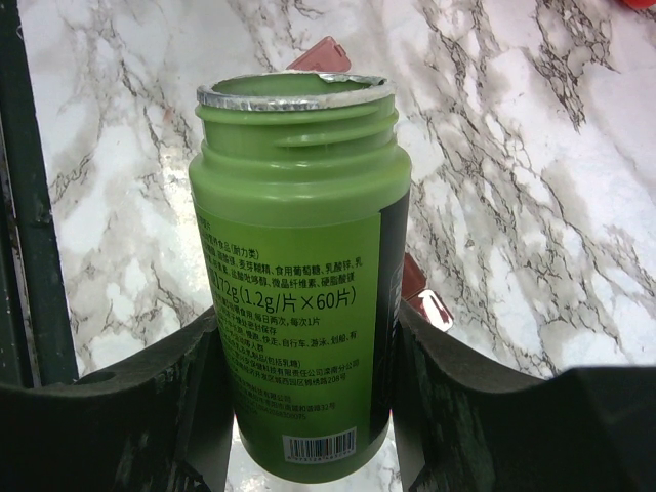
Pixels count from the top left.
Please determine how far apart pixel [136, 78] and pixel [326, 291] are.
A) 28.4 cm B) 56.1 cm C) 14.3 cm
A) 28.4 cm

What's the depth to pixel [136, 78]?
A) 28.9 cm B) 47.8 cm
A) 28.9 cm

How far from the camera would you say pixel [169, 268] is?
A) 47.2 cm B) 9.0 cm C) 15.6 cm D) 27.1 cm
D) 27.1 cm

